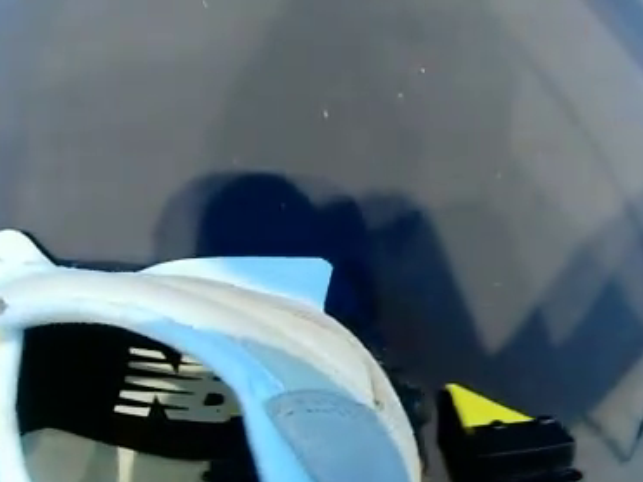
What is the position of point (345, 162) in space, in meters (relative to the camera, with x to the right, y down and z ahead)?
(0.010, -0.034, 0.154)

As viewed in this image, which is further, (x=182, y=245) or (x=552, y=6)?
(x=552, y=6)

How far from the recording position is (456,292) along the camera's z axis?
0.15 metres

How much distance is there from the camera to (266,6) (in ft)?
0.51

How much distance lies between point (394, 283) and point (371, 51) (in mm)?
109

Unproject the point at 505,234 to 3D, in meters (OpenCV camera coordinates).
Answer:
(0.087, -0.003, 0.159)

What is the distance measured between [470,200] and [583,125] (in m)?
0.10

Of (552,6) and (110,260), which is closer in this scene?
(110,260)

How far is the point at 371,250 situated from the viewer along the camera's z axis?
15.3cm

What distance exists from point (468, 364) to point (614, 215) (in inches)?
5.08

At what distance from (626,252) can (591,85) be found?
0.11 metres

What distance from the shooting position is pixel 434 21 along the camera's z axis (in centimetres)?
16.2

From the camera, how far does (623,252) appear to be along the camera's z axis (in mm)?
166

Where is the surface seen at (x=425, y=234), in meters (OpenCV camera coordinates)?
(0.045, -0.003, 0.155)

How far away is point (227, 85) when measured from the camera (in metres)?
0.15

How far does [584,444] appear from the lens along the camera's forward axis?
15.8 centimetres

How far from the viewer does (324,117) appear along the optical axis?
0.15 metres

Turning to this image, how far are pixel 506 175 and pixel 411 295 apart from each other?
0.249 ft

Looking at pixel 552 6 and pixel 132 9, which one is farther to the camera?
pixel 552 6

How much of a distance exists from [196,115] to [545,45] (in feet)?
0.65

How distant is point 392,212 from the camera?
15.4cm
